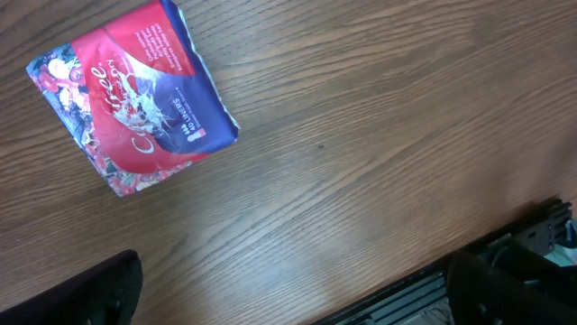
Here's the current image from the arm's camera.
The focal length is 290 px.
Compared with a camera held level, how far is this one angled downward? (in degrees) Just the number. 69
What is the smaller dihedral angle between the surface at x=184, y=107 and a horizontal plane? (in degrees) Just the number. 9
